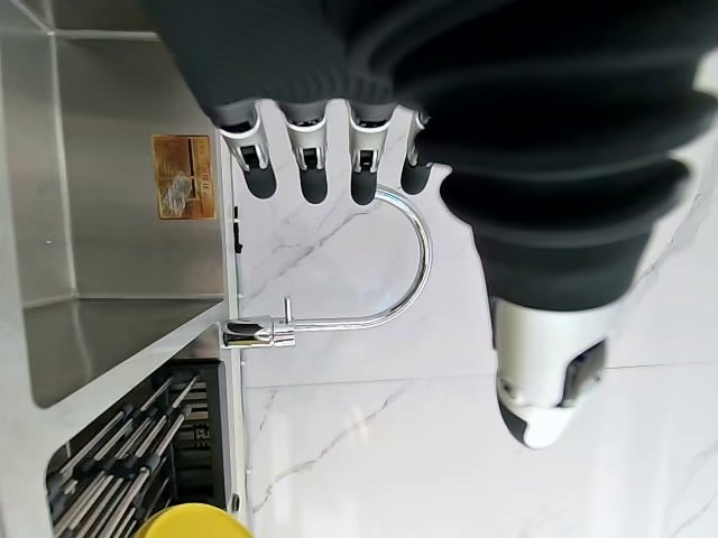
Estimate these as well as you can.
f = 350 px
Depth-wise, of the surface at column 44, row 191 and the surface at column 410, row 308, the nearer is the surface at column 44, row 191.
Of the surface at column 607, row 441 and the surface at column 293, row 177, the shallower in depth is the surface at column 293, row 177.
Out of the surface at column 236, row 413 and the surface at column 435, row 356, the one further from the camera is the surface at column 435, row 356.
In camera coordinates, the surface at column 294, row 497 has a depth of 25 inches.
